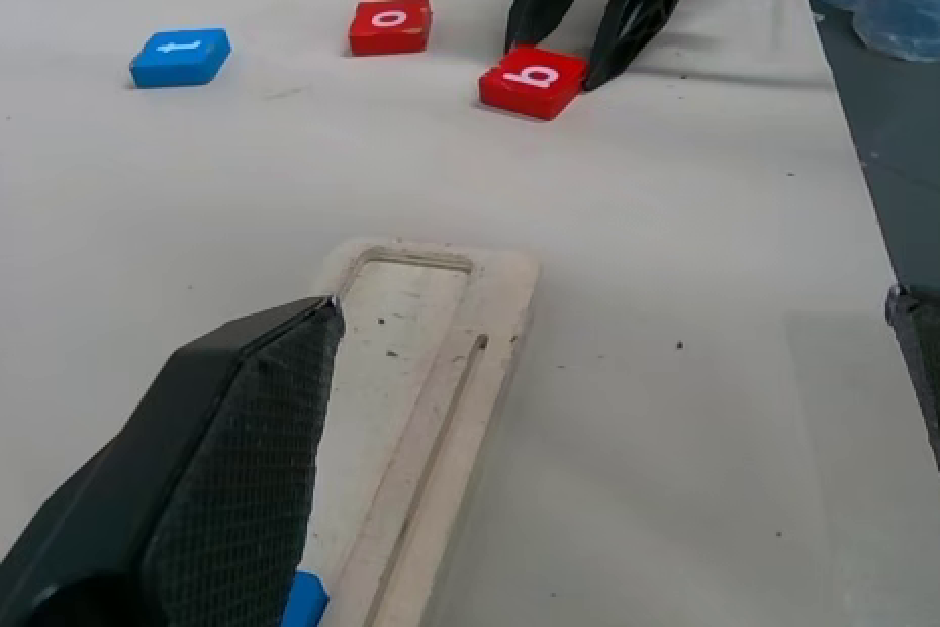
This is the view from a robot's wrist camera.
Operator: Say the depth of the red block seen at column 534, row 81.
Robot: 28.3cm.
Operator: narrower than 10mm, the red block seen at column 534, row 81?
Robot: Nope.
